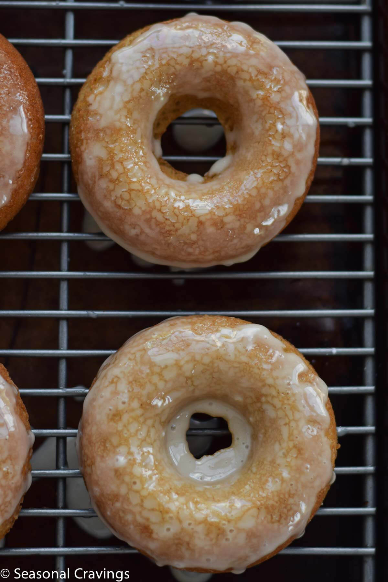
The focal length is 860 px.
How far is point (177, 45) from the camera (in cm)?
27.4
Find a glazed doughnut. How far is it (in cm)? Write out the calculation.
Pixel: (219, 483)
Edge pixels: (86, 395), (327, 490)
Apparent span = √((327 − 86)² + (490 − 395)²) = 259 px
Actual span ≈ 8.0 cm
Distance = focal length × actual span / apparent span = 860 × 8.0 / 259 = 26.6 cm
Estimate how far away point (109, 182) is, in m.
0.273
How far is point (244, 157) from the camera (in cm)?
27.9
